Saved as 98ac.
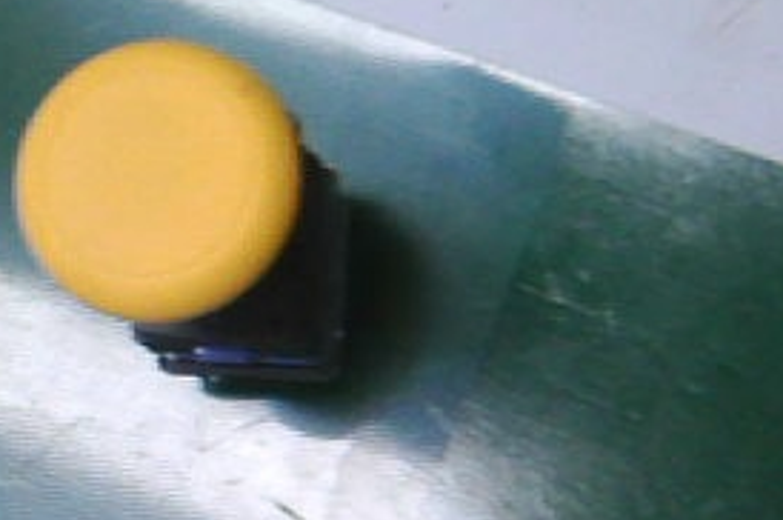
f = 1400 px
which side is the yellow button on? Left
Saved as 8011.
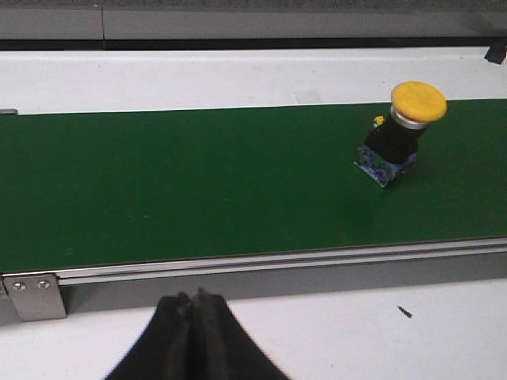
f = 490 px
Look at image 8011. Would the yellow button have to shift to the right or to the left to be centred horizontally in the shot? Left
